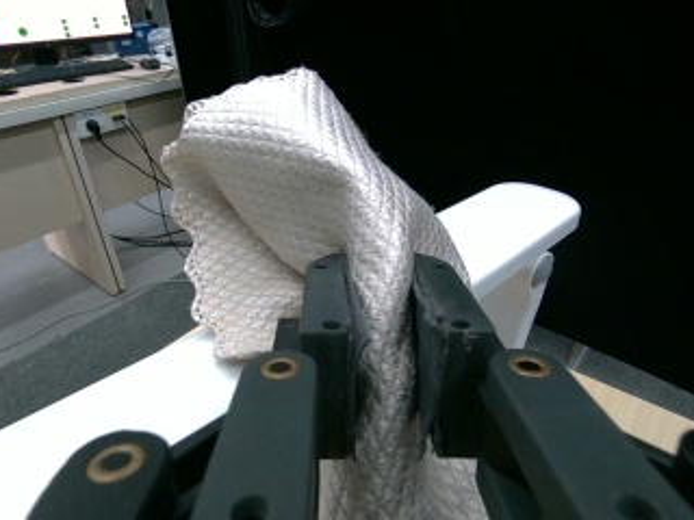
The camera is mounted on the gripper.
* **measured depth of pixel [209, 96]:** 1.41m
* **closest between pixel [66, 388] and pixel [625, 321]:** pixel [625, 321]
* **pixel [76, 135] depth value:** 1.42m
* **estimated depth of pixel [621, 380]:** 1.26m
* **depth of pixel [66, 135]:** 1.40m
